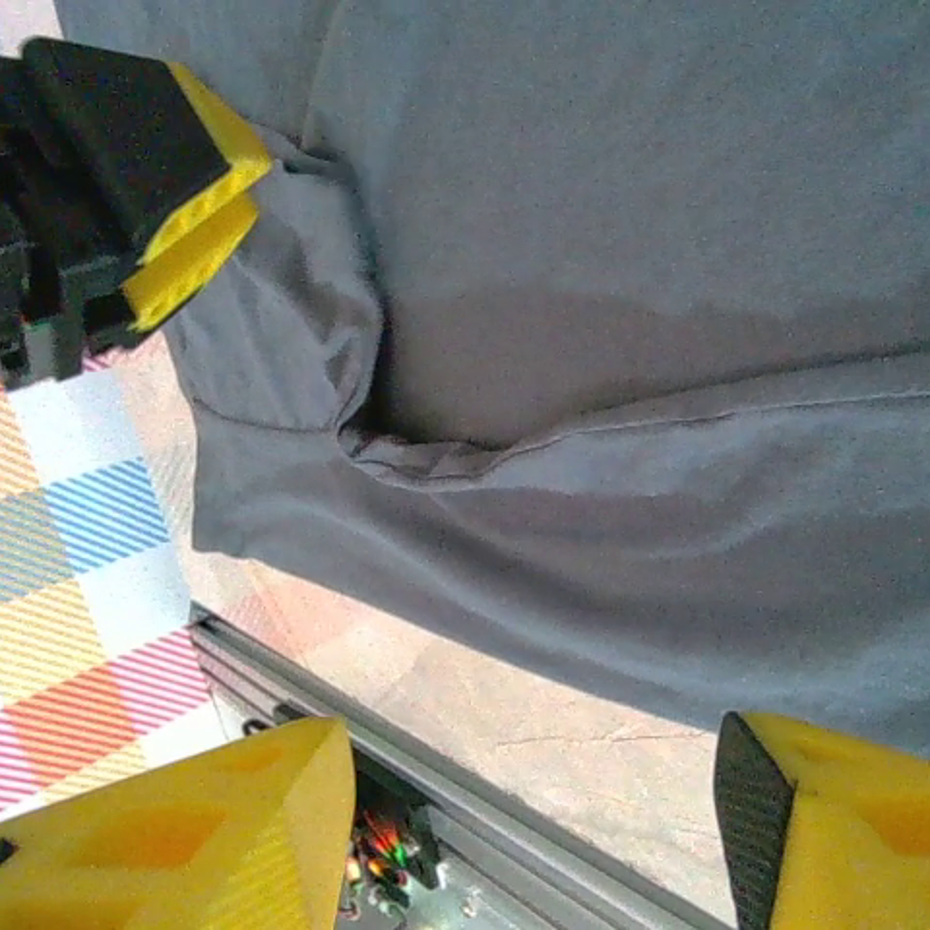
How far apart sideways are the gripper tips and the cloth seen at [679, 353], and in what direction?
A) 4cm right
B) 4cm left
A
How far forward is the cloth seen at [679, 353], measured from the fingertips along where the gripper points?
A) 4cm
B) 23cm
C) 13cm
D) 8cm
C
